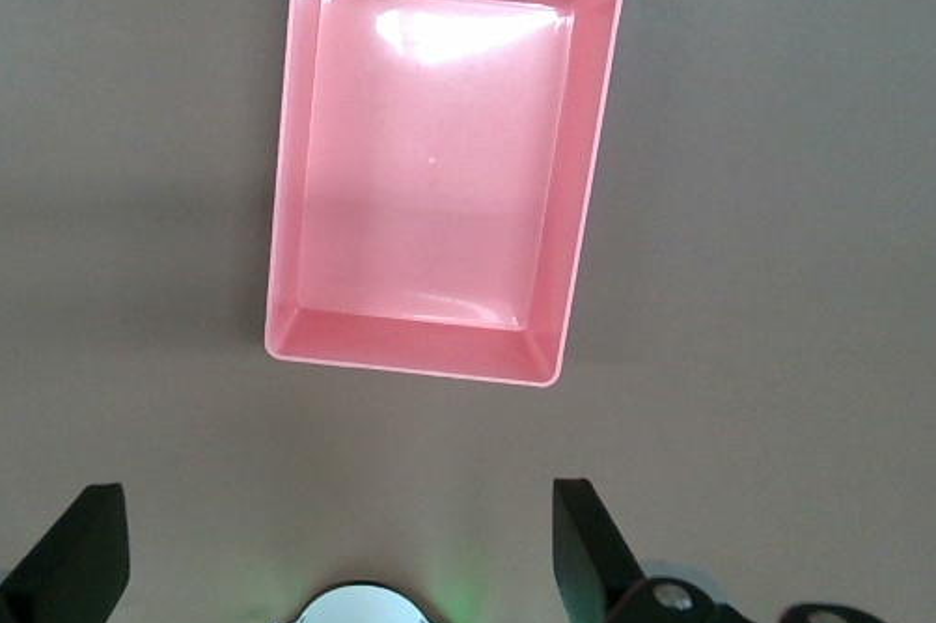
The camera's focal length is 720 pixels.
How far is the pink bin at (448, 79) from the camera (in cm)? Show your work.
Actual span ≈ 24.5 cm
Edge pixels: (281, 150), (589, 183)
Span in pixels = √((589 − 281)² + (183 − 150)²) = 310 px
Distance from the camera = focal length × actual span / span in pixels = 720 × 24.5 / 310 = 56.9 cm
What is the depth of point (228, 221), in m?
0.66
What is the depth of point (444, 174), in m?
0.65
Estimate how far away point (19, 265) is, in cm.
67.9
